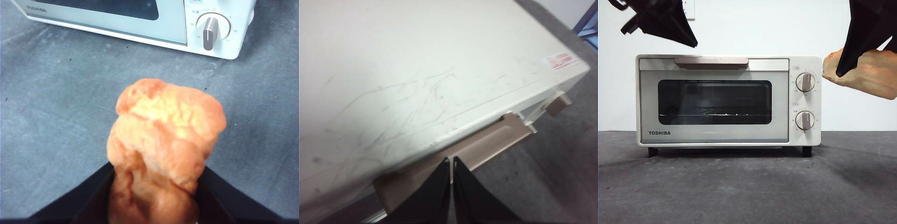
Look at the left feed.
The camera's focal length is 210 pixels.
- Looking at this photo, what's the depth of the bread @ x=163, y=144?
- about 8.4 cm
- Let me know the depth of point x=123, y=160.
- about 9.1 cm
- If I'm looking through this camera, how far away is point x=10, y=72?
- about 37.9 cm
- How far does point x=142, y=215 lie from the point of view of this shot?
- about 8.2 cm
